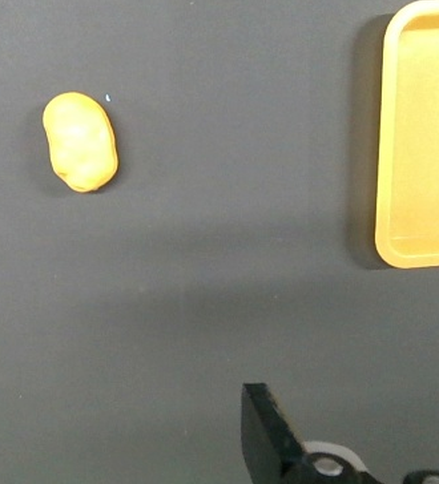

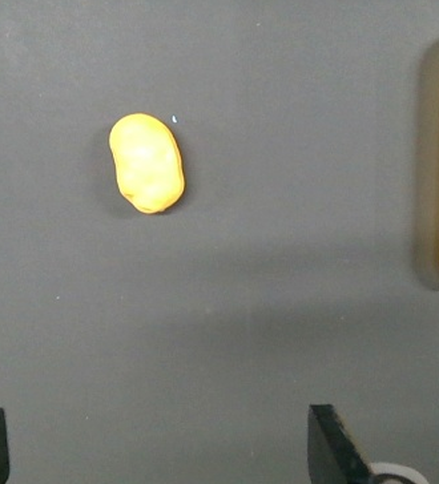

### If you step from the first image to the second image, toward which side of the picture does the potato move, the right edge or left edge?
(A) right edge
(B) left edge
(A) right edge

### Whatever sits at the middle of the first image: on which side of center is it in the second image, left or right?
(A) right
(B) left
(A) right

